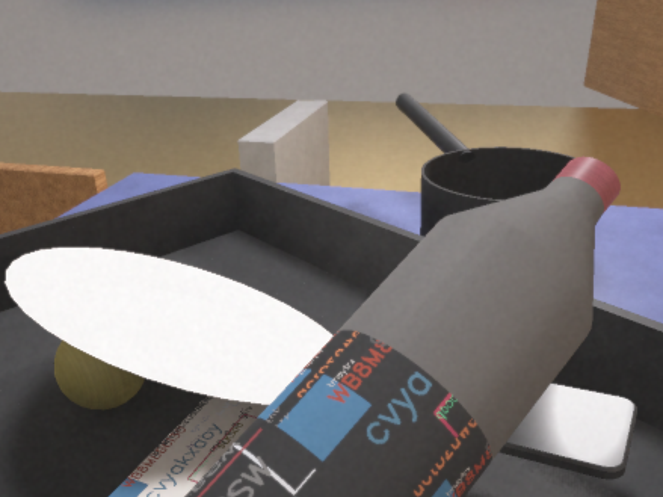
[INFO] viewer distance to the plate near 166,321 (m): 0.479
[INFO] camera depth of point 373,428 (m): 0.242
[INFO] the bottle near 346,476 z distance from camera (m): 0.233
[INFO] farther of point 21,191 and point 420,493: point 21,191
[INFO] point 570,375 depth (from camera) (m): 0.490
